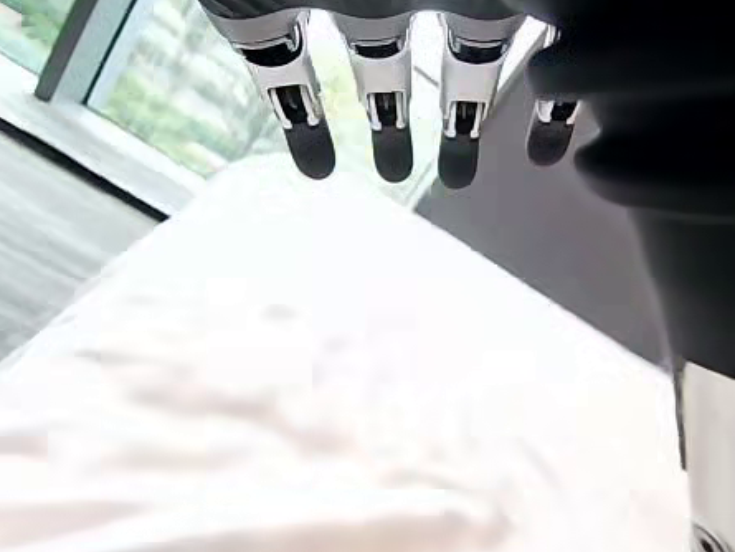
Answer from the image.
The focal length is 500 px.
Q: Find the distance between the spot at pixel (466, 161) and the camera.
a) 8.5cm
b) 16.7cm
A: b
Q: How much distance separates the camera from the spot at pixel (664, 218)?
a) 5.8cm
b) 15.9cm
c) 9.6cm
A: a
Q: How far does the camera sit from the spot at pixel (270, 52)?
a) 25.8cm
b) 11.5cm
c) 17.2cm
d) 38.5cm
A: b
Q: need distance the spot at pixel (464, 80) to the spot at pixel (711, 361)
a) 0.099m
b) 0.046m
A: a
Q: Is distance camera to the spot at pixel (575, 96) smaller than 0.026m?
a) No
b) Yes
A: a
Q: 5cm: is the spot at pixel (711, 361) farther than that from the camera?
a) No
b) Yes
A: b
